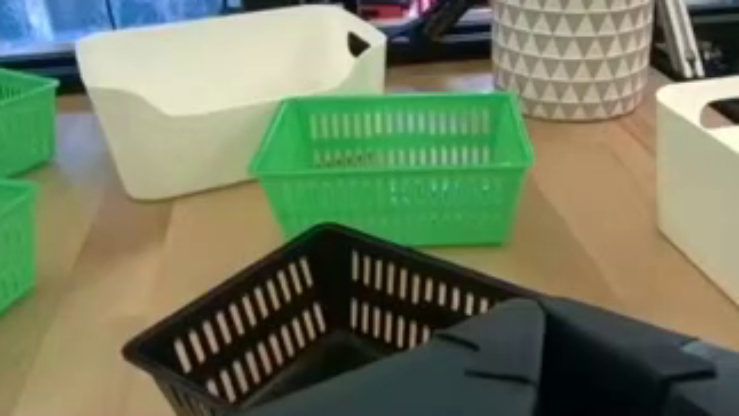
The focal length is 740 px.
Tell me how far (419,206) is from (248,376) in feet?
0.459

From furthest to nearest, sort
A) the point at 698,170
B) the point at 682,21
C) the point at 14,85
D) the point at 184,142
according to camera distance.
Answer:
the point at 682,21 > the point at 14,85 > the point at 184,142 > the point at 698,170

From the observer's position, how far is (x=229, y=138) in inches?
19.89

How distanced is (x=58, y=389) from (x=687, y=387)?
0.342 metres

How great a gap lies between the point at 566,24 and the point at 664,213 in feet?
0.638

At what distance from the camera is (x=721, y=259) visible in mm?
365

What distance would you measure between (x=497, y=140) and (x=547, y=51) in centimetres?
11.9

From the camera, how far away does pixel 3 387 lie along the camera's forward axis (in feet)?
1.179

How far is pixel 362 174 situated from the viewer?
405mm

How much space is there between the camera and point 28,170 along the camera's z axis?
57.2cm

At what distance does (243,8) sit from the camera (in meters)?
0.674

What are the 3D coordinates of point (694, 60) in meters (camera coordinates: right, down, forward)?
(0.314, -0.143, 0.679)

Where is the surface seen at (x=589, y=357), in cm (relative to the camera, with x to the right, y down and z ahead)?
(2.5, 1.7, 8.1)

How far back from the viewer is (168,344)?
0.965ft

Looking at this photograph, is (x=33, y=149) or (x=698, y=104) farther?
(x=33, y=149)

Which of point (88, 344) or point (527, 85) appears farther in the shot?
point (527, 85)

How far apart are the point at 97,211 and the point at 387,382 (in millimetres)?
476

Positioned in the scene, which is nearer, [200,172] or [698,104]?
[698,104]

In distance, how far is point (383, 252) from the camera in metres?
0.336

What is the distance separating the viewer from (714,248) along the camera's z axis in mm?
370

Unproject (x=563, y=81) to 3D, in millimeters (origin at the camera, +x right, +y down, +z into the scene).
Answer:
(154, -100, 568)

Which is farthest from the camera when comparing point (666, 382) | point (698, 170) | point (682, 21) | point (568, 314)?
point (682, 21)

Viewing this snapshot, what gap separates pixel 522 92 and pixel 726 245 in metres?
0.267
